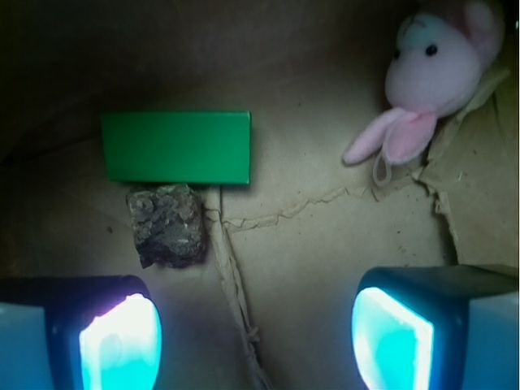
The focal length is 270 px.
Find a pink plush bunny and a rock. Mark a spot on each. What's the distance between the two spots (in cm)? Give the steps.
Pink plush bunny: at (426, 76), depth ≈ 10.6 cm
Rock: at (167, 224), depth ≈ 12.8 cm
Gap in the image plane ≈ 13.0 cm
Depth gap = 12.8 - 10.6 = 2.2 cm
Distance = √(gap in the image plane² + depth gap²) = √(13.0² + 2.2²) = 13.2 cm
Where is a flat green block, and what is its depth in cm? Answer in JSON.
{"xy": [175, 146], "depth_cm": 13.5}
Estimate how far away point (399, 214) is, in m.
0.138
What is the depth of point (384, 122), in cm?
12.1
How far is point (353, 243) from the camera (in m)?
0.139
